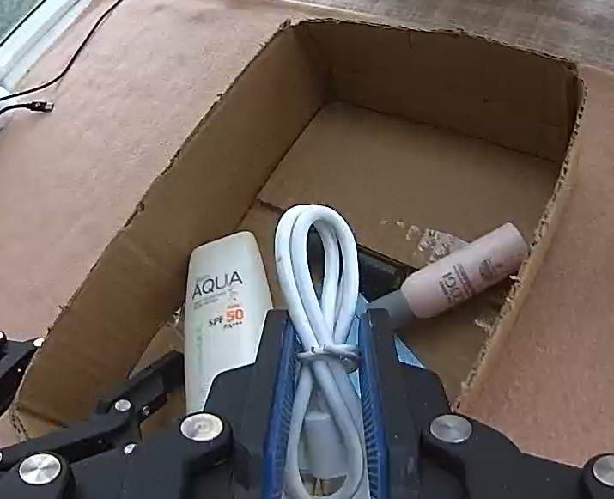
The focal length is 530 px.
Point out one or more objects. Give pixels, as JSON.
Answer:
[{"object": "open cardboard box", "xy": [568, 143]}, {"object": "bundled white USB cable", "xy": [319, 280]}]

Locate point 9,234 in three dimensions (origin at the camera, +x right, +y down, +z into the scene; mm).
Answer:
(-242, -7, 384)

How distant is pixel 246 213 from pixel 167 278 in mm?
59

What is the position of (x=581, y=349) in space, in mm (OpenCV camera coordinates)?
(114, 45, 199)

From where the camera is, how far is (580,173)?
9.21 inches

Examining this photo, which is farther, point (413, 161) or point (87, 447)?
point (413, 161)

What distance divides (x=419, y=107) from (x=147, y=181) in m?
0.187

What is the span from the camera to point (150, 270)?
0.260m

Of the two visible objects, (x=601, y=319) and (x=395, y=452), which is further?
(x=601, y=319)

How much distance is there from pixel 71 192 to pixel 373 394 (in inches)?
13.66

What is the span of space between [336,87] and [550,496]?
0.265 meters

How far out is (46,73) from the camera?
497 millimetres

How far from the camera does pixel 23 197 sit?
1.312ft

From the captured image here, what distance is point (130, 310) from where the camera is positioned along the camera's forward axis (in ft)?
0.848

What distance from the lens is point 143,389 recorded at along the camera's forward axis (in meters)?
0.227

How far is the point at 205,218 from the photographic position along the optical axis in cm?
27.6

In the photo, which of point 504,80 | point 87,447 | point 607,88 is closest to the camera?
point 87,447

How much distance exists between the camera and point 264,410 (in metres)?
0.090
